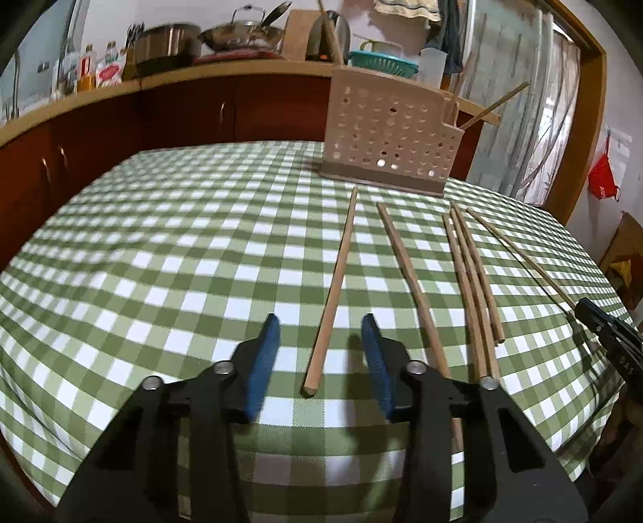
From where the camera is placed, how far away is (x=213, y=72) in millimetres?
488

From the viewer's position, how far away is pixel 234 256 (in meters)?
0.17

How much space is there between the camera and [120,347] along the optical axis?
9.9 cm

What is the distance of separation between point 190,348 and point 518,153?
191.9 cm

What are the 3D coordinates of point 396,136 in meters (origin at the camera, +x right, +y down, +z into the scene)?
(0.091, -0.149, 0.265)

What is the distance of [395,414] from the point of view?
64 millimetres

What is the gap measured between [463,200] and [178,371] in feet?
1.34

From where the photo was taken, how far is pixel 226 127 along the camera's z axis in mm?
610

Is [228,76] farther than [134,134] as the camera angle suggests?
No

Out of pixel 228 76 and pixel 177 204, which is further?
pixel 228 76

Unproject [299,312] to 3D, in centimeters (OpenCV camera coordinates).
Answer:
(-1.2, 3.0, 14.2)

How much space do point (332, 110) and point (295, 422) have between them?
29.7cm

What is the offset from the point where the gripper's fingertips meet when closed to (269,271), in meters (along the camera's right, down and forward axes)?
(-0.034, -0.027, 0.033)

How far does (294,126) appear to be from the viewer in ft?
2.01

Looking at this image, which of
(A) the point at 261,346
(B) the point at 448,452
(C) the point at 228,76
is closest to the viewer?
(B) the point at 448,452

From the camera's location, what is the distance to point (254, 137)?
63.2 centimetres

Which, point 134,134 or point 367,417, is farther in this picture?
point 134,134

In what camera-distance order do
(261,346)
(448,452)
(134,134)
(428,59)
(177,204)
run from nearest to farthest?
(448,452) < (261,346) < (177,204) < (134,134) < (428,59)

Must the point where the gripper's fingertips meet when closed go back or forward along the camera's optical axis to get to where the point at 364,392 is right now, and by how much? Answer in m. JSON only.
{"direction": "back", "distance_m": 0.023}

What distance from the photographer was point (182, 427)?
78 millimetres

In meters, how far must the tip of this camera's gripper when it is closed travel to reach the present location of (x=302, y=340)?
0.01

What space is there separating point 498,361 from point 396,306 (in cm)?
8.4

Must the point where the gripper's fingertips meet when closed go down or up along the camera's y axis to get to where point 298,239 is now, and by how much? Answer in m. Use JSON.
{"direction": "up", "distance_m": 0.051}

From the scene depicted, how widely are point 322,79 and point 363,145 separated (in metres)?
0.41

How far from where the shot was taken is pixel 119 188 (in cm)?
24.4

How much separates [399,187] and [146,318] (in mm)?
312

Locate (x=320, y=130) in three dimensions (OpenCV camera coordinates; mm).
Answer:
(-3, -356, 618)
